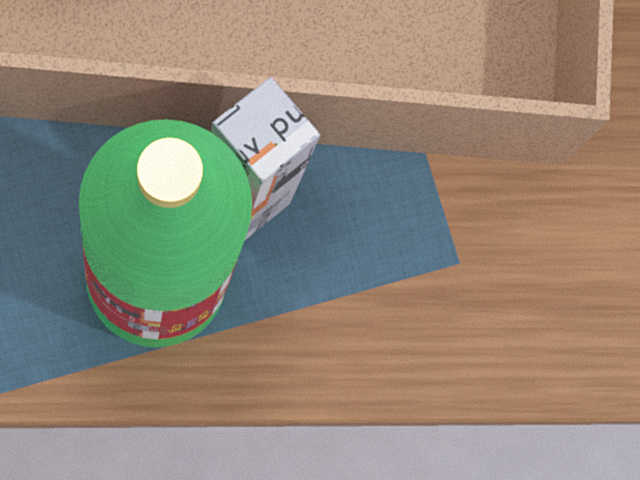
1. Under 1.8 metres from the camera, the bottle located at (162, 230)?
yes
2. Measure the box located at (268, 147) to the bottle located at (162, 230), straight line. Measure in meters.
0.12
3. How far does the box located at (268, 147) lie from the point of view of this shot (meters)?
1.02
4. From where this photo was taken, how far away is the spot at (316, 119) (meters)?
1.15
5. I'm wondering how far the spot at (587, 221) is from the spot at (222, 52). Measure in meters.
0.26
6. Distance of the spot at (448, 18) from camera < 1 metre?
no
